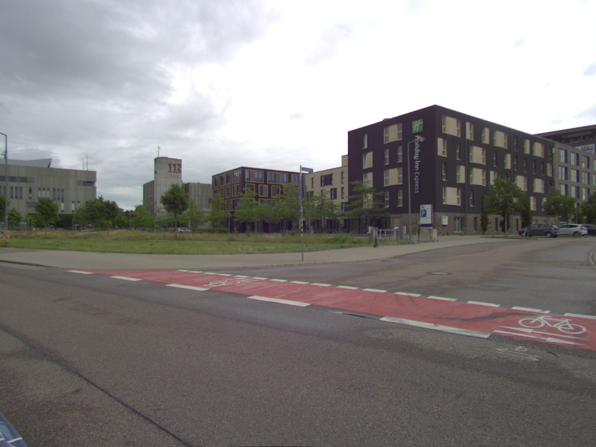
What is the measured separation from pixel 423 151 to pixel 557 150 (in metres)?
37.5

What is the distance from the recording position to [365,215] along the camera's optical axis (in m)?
46.9

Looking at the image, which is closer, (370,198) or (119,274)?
(119,274)

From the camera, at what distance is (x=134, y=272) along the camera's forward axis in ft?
40.3

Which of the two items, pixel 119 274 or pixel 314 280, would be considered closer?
pixel 314 280

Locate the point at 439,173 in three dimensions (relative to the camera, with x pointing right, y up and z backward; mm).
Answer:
(17954, 6132, -48210)

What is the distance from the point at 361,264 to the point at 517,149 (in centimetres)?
5828

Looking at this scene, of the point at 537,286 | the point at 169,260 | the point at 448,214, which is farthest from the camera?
the point at 448,214

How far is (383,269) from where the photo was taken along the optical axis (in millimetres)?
11860

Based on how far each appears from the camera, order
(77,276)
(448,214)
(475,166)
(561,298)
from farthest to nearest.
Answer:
(475,166) → (448,214) → (77,276) → (561,298)

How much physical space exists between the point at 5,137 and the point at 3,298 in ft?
86.1

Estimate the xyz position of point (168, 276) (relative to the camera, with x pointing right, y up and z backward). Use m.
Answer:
(-3.97, -1.58, -11.17)

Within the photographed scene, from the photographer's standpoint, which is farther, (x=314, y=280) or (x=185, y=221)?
(x=185, y=221)

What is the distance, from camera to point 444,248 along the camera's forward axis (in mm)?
23776

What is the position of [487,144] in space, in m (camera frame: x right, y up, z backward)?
(27.48, 11.14, -55.42)

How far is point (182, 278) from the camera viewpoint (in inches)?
417

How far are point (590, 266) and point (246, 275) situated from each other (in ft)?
40.9

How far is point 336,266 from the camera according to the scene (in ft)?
43.3

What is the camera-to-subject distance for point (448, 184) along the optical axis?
49298mm

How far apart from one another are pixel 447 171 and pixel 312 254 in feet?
120

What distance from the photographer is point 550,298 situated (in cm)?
696

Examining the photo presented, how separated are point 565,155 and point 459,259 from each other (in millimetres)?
72784

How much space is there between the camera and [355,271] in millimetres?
11639
